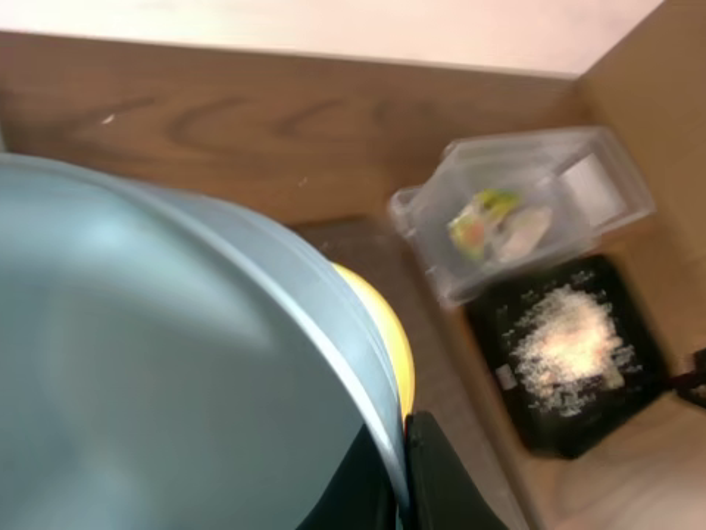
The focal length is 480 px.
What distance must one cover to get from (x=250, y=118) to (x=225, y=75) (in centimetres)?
5.4

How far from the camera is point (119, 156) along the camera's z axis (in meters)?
0.412

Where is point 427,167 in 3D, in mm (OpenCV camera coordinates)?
(91, -119, 579)

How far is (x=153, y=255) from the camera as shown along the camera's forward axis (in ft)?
0.393

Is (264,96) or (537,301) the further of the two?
(537,301)

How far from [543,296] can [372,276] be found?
9.30 inches

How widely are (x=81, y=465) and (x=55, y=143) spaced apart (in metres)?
0.337

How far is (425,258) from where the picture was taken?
49.8 centimetres

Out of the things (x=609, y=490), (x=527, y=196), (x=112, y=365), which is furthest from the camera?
(x=527, y=196)

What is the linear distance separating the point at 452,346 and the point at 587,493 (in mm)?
213

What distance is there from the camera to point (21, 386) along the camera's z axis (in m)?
0.131

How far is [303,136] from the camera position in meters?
0.511

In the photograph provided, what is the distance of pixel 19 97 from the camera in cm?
39.7

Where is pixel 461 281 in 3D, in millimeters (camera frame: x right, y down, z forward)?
(115, 18, 499)

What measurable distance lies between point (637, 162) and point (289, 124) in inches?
26.46

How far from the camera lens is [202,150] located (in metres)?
0.449

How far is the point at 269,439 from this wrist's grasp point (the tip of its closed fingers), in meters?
0.048

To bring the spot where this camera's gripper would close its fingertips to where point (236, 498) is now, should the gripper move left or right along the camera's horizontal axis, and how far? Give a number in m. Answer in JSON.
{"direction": "left", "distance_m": 0.040}

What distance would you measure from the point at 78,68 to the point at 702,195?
2.922 feet

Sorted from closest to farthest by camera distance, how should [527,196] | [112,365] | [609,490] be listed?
[112,365] < [609,490] < [527,196]

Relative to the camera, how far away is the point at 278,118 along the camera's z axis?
507 millimetres

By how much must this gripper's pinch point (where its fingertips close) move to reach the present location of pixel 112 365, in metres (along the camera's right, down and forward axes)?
(-0.071, -0.007, 0.038)

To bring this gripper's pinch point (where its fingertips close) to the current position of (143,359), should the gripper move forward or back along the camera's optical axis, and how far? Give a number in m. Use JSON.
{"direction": "forward", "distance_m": 0.037}

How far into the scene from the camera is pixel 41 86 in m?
0.409

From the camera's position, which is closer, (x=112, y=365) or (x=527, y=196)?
(x=112, y=365)

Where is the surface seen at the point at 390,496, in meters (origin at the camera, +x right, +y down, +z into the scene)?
(0.005, 0.031, 0.063)
